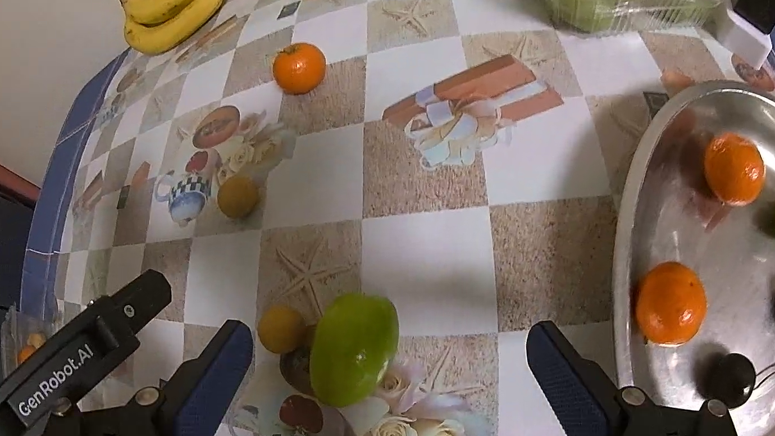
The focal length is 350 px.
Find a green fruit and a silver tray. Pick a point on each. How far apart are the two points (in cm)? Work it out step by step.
Green fruit: pixel (355, 336), depth: about 13.2 cm
Silver tray: pixel (670, 217), depth: about 12.9 cm
Gap in the image plane: about 16.2 cm
Depth gap = 13.2 - 12.9 = 0.3 cm
Straight-line distance = sqrt(gap in the image plane^2 + depth gap^2) = sqrt(16.2^2 + 0.3^2) = 16.2 cm
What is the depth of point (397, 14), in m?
0.22
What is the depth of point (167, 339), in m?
0.20
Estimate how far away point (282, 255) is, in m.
0.19
